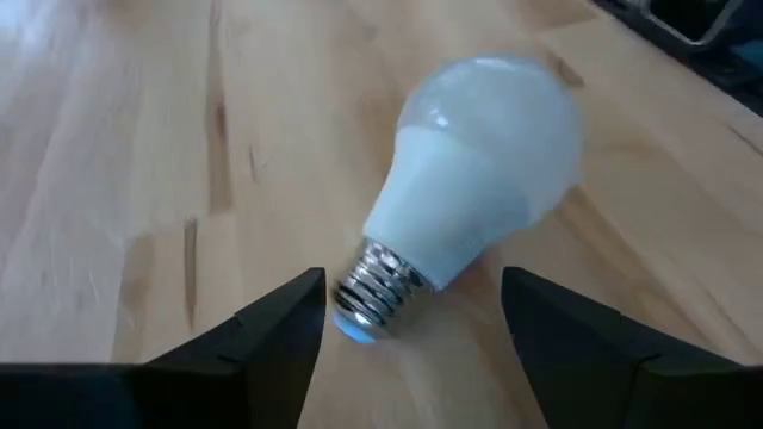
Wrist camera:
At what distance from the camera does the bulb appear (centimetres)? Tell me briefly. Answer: 10.6 cm from the camera.
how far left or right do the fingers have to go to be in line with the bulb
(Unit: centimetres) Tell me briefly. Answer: For the bulb: 1.8 cm to the right.
